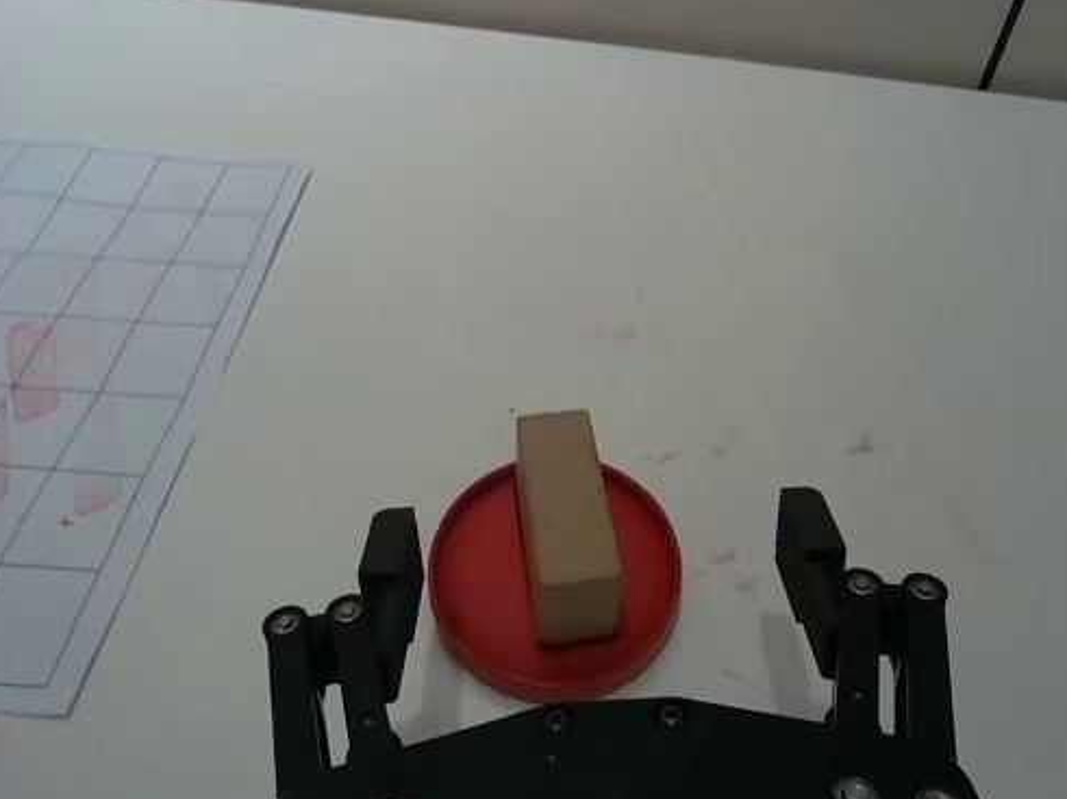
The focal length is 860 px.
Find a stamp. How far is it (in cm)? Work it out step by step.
Location: (561, 517)
Edge pixels: (554, 413), (583, 642)
Span in the image = √((583 - 554)² + (642 - 413)²) = 231 px
Real span ≈ 6.2 cm
Distance from the camera = focal length · real span / span in the image = 860 · 6.2 / 231 = 23.1 cm
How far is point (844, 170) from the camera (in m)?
0.363
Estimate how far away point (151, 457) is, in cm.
26.9
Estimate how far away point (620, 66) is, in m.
0.394
